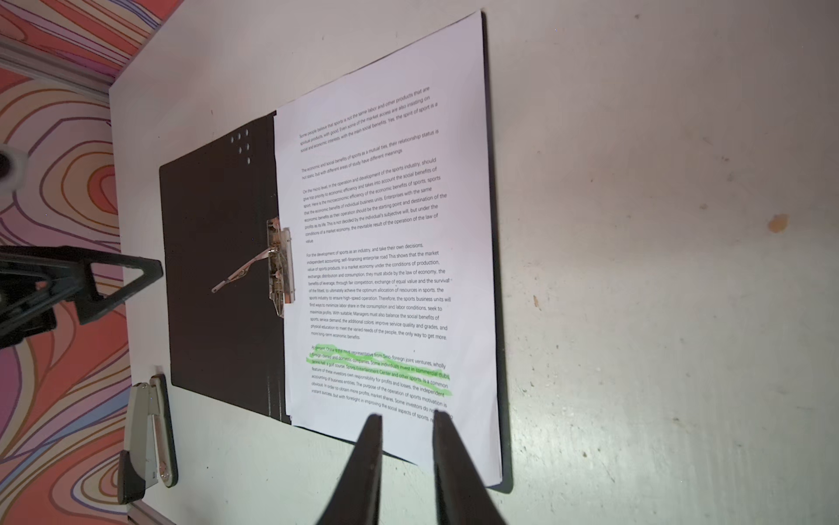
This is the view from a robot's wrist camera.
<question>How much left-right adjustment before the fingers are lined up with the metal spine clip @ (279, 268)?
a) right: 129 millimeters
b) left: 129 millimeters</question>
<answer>b</answer>
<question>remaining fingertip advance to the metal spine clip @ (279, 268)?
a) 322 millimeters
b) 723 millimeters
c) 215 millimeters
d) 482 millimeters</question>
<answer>c</answer>
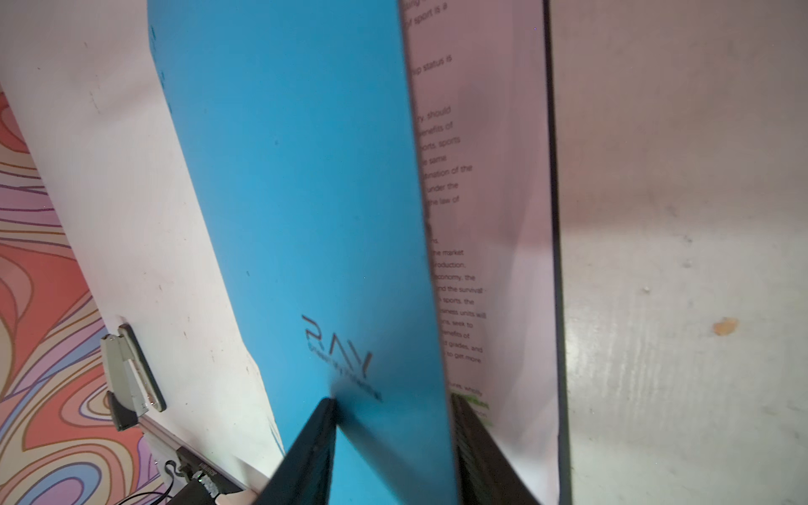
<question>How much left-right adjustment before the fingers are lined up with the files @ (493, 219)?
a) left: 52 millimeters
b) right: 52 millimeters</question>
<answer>b</answer>
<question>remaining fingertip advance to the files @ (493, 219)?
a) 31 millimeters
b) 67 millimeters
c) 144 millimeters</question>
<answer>b</answer>
